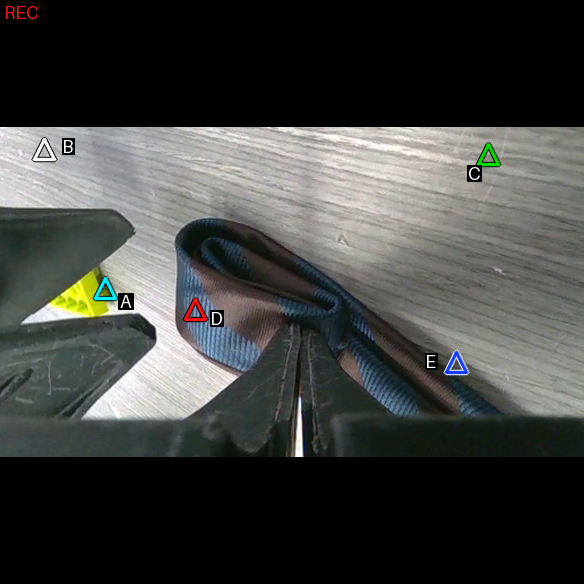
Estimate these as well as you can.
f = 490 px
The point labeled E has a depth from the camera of 5 inches.
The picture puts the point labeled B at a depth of 10 inches.
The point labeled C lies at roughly 4 inches from the camera.
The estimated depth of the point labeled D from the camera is 6 inches.
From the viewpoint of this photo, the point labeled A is 11 inches away.
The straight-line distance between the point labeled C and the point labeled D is 4 inches.
